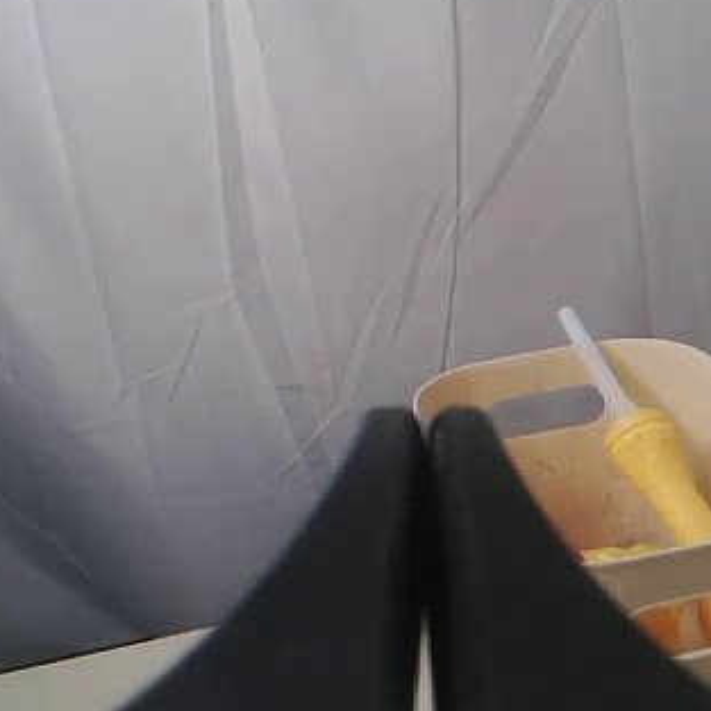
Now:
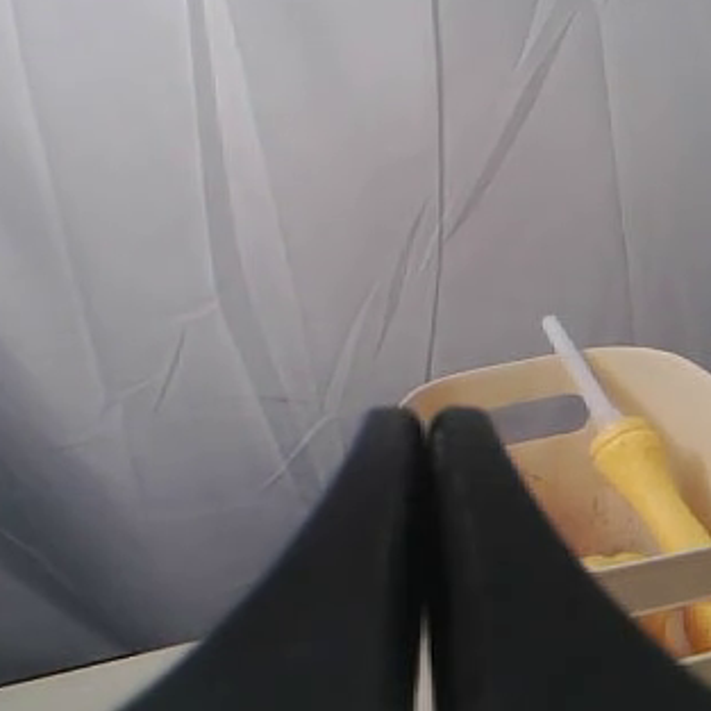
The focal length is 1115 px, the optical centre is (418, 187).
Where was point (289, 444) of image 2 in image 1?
[304, 432]
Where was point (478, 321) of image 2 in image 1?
[493, 312]
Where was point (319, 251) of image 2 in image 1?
[335, 240]
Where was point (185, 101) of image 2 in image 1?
[202, 89]
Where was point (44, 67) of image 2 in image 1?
[63, 54]
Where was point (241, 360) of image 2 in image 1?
[257, 348]
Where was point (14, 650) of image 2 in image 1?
[30, 634]
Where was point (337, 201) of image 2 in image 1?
[353, 190]
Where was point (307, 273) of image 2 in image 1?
[323, 263]
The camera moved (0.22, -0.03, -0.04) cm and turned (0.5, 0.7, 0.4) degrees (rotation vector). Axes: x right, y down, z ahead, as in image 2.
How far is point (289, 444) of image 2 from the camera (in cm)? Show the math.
Match in image 1: (304, 432)
Lens distortion: small
Corrected for the turn = (304, 432) rotated by (-0.5, -0.7, -0.4) degrees = (292, 443)
Parallax in x = 292 - 289 = 3 px, too small to triangulate
Estimated depth ~ 87.9 cm
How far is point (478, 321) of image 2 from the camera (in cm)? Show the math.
Match in image 1: (493, 312)
Lens distortion: small
Corrected for the turn = (493, 312) rotated by (-0.5, -0.7, -0.4) degrees = (480, 321)
Parallax in x = 480 - 478 = 2 px, too small to triangulate
Estimated depth ~ 87.5 cm
